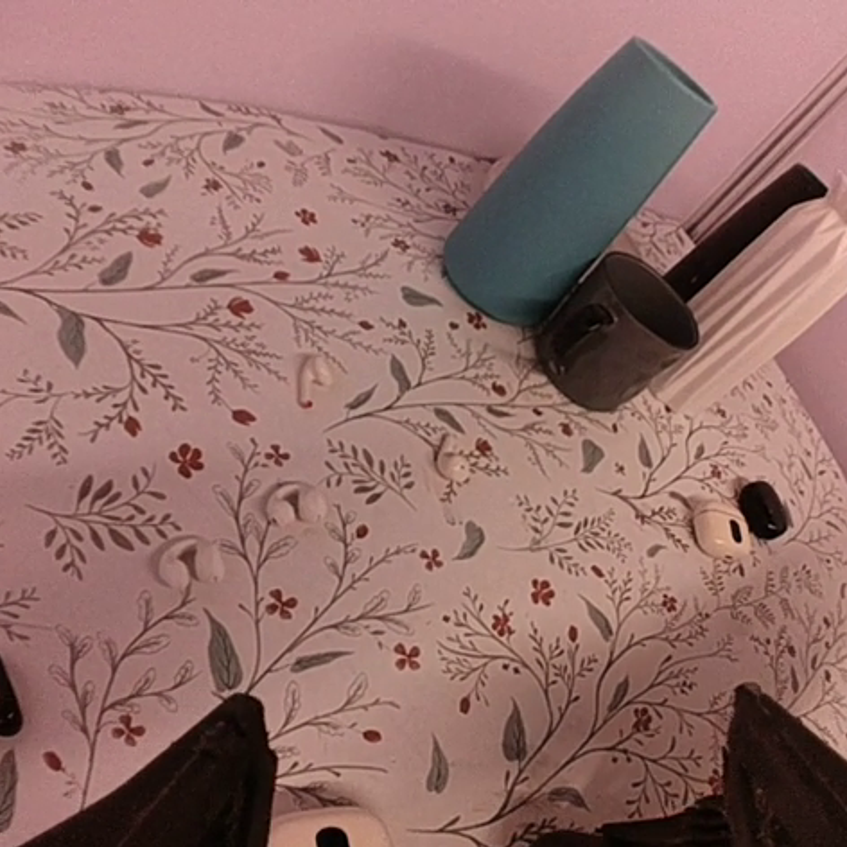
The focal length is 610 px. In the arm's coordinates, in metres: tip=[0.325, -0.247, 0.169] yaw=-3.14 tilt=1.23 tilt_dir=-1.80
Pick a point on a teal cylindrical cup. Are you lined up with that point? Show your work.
Teal cylindrical cup: at (593, 165)
Spot straight below the gripper: (271, 787)
Gap right in the picture ≈ 0.080 m
Gap up in the picture ≈ 0.324 m
Picture right, in the arm's axes = (cos(yaw), sin(yaw)) = (cos(-3.14), sin(-3.14)) = (-1.000, -0.002)
Picture up, in the arm's axes = (-sin(yaw), cos(yaw)) = (0.002, -1.000)
Move = gap right * picture right + gap up * picture up = 0.080 * (-1.000, -0.002) + 0.324 * (0.002, -1.000) = (-0.079, -0.324) m
Target = tip + move = (0.325, -0.247) + (-0.079, -0.324) = (0.246, -0.571) m
Distance to move = sqrt((-0.079)^2 + (-0.324)^2) = 0.333 m
Lined up (within 0.02 m)? 0.333 >= 0.02, so no
